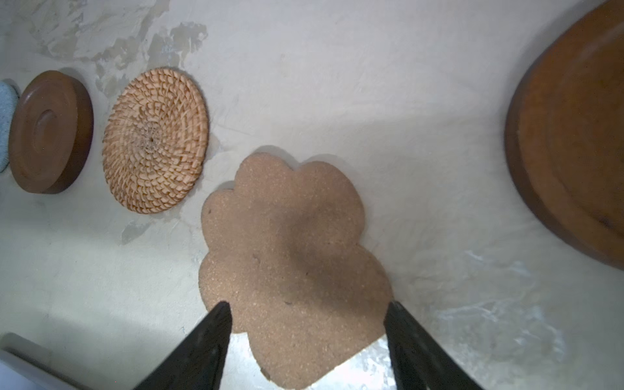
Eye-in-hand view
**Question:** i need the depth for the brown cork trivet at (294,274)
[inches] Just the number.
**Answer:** 5.1

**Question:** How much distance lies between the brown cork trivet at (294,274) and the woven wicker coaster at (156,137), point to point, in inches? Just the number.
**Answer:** 5.6

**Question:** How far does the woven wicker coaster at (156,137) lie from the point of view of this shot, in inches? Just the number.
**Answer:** 6.6

